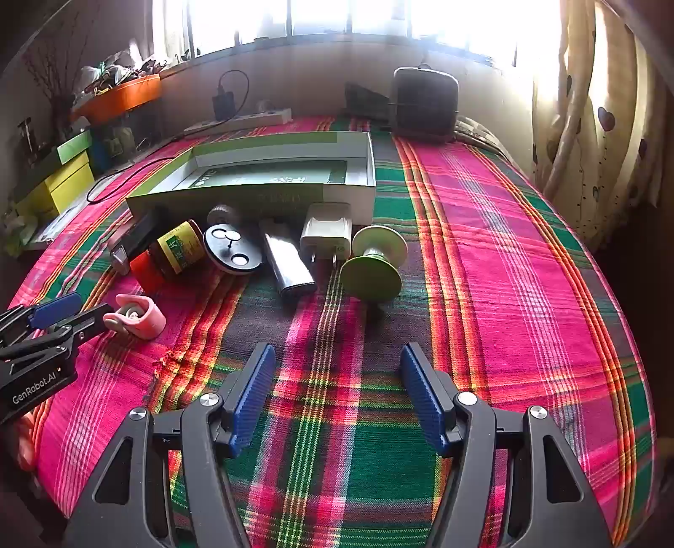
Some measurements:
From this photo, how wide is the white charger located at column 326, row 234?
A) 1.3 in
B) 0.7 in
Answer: A) 1.3 in
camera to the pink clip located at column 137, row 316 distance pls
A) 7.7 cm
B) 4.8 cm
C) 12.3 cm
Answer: C) 12.3 cm
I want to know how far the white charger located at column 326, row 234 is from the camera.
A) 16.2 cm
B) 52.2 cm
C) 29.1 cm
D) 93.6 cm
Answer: A) 16.2 cm
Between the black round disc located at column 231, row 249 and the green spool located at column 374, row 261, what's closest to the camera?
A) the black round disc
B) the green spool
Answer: B) the green spool
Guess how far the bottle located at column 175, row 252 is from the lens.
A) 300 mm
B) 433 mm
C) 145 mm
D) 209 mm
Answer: C) 145 mm
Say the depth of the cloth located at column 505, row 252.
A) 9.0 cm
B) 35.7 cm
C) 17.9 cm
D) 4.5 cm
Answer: C) 17.9 cm
